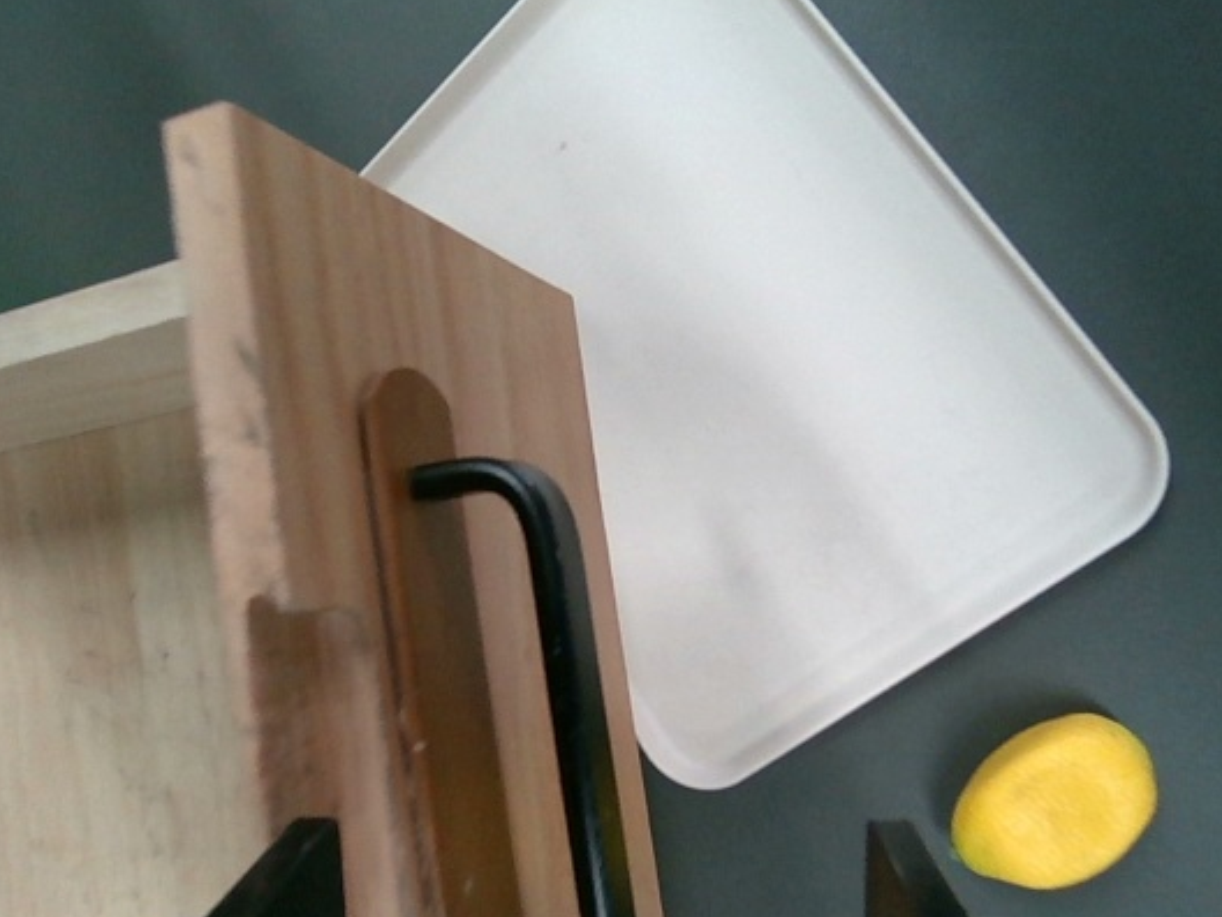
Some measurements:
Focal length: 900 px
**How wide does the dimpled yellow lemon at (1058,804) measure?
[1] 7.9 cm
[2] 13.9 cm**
1

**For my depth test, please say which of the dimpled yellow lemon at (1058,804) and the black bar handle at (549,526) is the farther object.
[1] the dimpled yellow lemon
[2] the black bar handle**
1

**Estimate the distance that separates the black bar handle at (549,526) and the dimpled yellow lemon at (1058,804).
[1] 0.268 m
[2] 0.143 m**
1

